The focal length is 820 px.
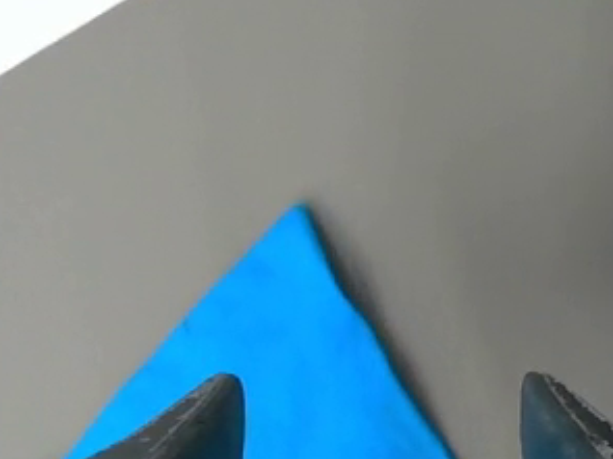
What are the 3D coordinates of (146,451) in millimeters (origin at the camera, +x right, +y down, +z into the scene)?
(-20, 28, 104)

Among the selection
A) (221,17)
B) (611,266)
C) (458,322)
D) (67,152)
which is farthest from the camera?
(67,152)

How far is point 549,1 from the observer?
18.1 cm

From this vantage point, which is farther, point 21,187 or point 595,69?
point 21,187

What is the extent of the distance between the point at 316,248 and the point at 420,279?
3.2cm

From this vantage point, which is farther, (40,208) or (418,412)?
(40,208)

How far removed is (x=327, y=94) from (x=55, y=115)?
0.393 feet

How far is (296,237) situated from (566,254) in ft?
0.247

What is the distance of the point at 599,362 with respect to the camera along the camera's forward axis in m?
0.167

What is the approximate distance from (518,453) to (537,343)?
1.00 inches

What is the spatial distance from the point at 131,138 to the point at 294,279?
83mm

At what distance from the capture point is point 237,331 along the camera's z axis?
0.765 ft

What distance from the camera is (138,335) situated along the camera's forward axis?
0.262 metres

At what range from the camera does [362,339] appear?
0.671ft

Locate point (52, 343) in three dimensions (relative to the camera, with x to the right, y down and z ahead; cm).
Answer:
(-8.6, 4.0, 29.0)

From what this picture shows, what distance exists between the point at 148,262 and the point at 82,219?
0.037 m

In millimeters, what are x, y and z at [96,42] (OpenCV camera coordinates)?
(-69, -62, 284)

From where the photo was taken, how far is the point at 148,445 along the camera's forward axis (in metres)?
0.107

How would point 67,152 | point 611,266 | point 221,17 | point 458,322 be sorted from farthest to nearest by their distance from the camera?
point 67,152 > point 221,17 > point 458,322 > point 611,266

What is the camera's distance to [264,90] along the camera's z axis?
23.4cm

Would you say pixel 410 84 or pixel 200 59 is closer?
pixel 410 84

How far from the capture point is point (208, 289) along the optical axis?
0.242 meters

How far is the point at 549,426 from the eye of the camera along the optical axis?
121 mm
